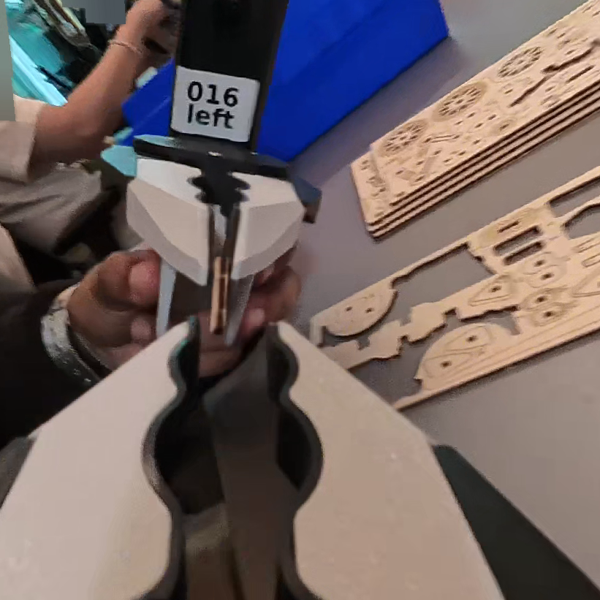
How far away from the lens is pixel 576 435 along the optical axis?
19.3cm

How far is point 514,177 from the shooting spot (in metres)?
0.319

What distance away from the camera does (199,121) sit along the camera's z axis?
29.6 centimetres

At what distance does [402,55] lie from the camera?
0.508 m

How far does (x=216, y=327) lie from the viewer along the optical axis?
0.498 ft

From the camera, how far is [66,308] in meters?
0.302

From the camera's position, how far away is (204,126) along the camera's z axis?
29.8 centimetres

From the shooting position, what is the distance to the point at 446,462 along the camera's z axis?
9.1 cm
